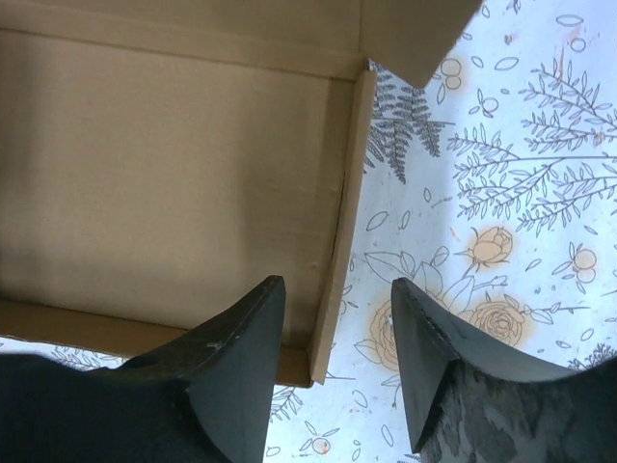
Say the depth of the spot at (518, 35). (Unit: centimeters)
~17.7 centimeters.
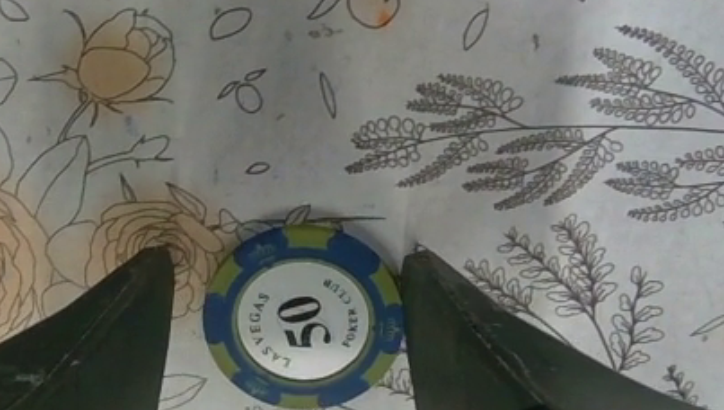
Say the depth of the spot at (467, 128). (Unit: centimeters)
~14.5 centimeters.
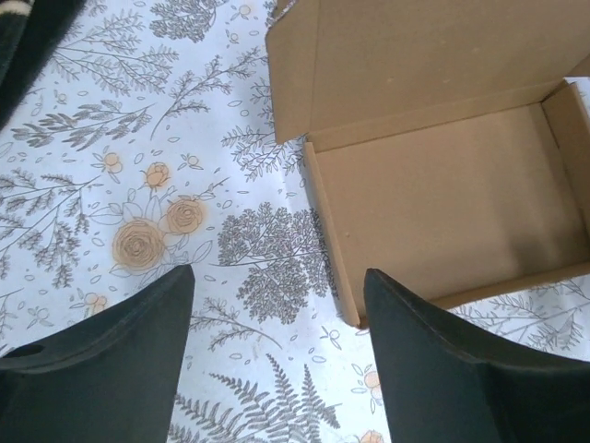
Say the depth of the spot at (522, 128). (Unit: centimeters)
~31.5 centimeters.
